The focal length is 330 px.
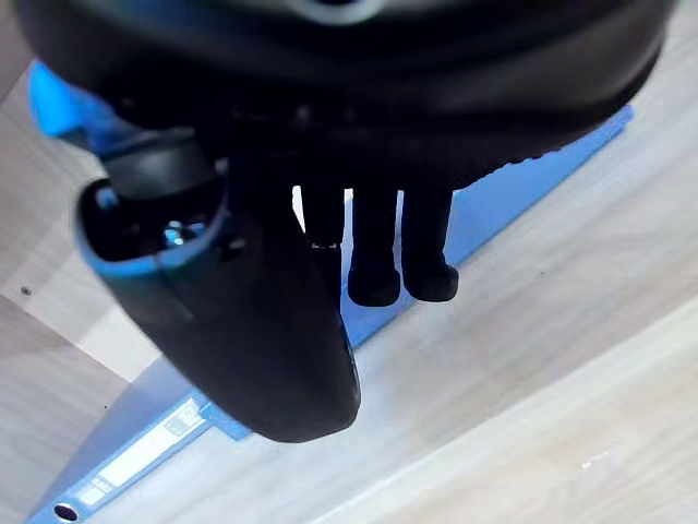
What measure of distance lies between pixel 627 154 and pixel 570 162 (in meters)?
0.03

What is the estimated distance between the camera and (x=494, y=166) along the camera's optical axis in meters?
0.07

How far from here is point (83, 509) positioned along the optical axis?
0.31m

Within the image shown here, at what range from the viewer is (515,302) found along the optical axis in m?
0.14

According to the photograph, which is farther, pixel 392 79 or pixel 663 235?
pixel 663 235

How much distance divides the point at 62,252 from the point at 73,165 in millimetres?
127

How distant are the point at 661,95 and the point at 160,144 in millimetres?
235

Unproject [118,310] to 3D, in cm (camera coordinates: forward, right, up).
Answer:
(49.4, -35.2, -7.1)

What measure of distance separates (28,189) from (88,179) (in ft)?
0.27

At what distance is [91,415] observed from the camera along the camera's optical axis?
47.1cm

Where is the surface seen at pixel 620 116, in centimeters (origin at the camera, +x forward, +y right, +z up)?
(17.4, 14.1, 7.7)

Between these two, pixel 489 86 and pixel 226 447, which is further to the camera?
pixel 226 447

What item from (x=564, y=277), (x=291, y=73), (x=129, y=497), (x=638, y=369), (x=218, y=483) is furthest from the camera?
(x=129, y=497)

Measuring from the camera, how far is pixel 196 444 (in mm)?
259

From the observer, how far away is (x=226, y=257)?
0.164ft

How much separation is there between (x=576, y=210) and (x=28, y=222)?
61.2 centimetres

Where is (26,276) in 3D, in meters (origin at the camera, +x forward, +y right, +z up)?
(0.468, -0.468, -0.020)

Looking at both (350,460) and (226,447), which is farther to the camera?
(226,447)

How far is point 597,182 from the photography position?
6.23 inches

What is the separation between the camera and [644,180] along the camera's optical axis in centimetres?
13.9

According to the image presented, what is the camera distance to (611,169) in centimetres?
15.7

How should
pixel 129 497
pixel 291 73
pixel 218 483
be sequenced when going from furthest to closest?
pixel 129 497 > pixel 218 483 > pixel 291 73

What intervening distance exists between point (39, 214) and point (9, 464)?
0.31 metres
